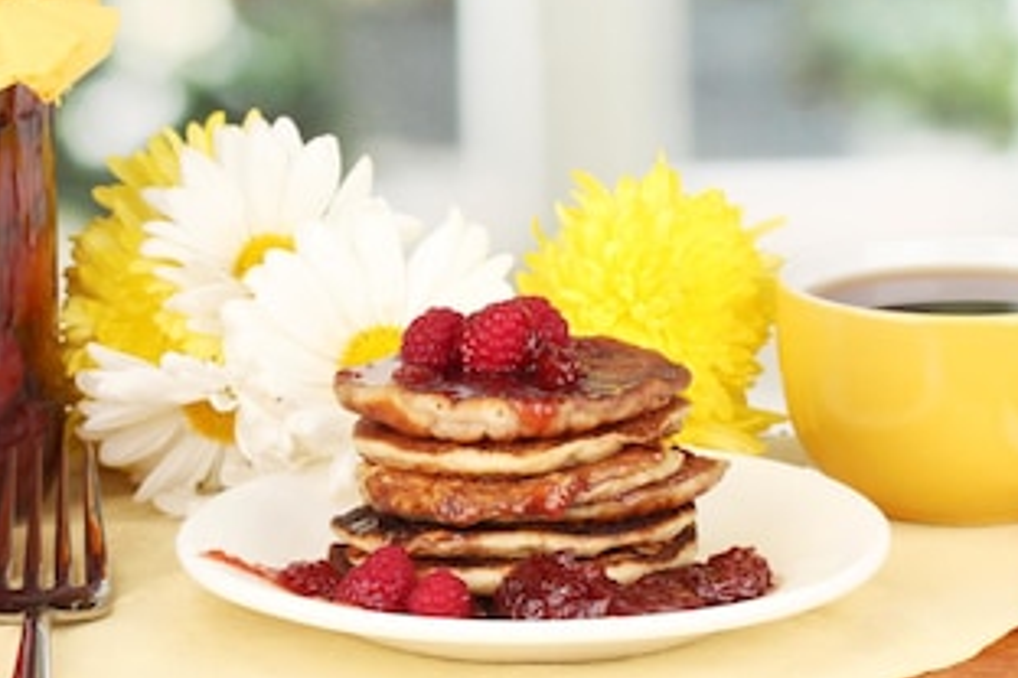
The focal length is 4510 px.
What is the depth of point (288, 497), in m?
1.175
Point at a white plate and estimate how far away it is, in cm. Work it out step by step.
Position in the image: (732, 516)
Opposite edges: (190, 575), (882, 555)
Size in pixels = √((882 - 190)² + (575 - 555)²) = 692 px
Real size ≈ 17.7 cm
Distance = focal length · real size / size in pixels = 4510 · 17.7 / 692 = 115.4 cm
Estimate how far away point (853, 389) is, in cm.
120.5
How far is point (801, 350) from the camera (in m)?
1.219
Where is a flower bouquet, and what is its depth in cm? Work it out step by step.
Position in the image: (344, 285)
Opposite edges: (63, 317), (774, 278)
Size in pixels = √((774 - 63)² + (317 - 278)²) = 712 px
Real size ≈ 19.6 cm
Distance = focal length · real size / size in pixels = 4510 · 19.6 / 712 = 124.2 cm
